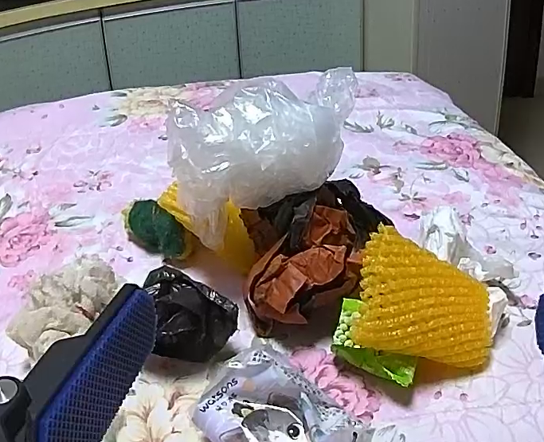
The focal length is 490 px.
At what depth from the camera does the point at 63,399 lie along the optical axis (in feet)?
0.254

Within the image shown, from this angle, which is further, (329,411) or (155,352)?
(155,352)

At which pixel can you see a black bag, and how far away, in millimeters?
(188, 322), 247 millimeters

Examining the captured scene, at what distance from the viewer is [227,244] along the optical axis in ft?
1.027

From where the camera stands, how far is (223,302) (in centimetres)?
25.6

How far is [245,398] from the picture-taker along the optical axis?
214 mm

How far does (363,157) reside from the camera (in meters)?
0.455

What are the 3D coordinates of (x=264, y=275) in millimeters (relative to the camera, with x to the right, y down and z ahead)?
(-5, 31, 274)

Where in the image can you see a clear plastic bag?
(256, 145)

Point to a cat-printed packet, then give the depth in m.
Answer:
(283, 437), 0.198 m

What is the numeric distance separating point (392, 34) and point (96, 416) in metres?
1.292

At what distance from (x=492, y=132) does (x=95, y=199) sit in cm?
125.5

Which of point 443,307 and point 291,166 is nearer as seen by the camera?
point 443,307

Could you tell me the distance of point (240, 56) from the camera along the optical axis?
1.293m

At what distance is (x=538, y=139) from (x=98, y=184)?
200.7 centimetres

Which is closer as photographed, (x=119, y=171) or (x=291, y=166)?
(x=291, y=166)

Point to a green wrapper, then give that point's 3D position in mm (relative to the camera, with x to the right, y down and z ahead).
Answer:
[375, 357], at (50, 69, 235)

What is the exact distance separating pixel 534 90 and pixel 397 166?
2458mm

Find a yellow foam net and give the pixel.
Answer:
(423, 306)

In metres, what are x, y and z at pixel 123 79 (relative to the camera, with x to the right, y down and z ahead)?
(-0.404, -0.365, 1.235)

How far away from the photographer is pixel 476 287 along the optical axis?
0.255 m

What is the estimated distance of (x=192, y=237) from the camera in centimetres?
34.4
